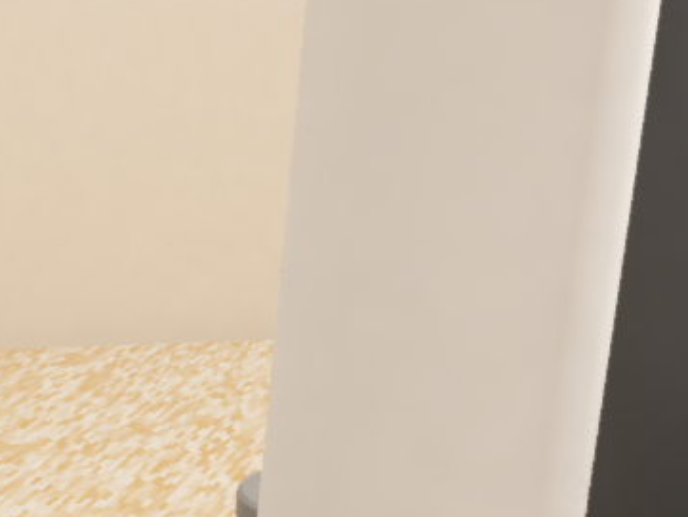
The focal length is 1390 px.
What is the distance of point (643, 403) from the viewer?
546 millimetres

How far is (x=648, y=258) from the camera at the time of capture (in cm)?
53.5

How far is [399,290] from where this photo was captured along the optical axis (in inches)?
11.65

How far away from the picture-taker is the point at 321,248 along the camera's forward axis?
12.02 inches
